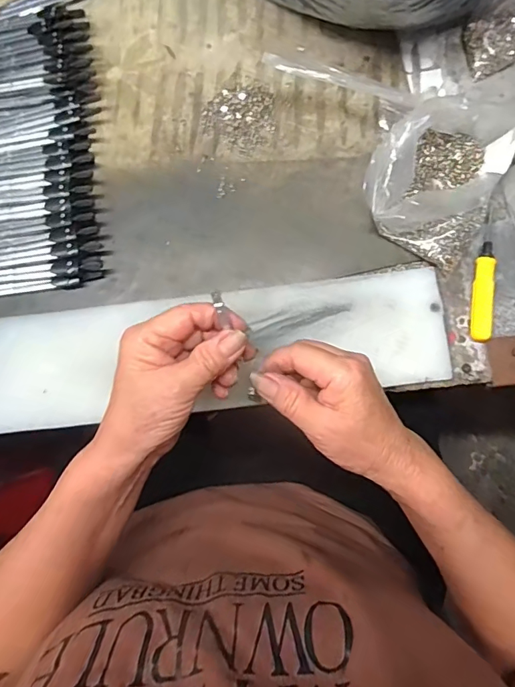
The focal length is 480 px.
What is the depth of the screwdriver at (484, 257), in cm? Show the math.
Edge pixels: (491, 193), (482, 343)
True size across the view ≈ 12.8 cm
Apparent size = √((491 - 482)² + (343 - 193)²) = 150 px
Depth = focal length · true size / apparent size = 480 · 12.8 / 150 = 41.0 cm
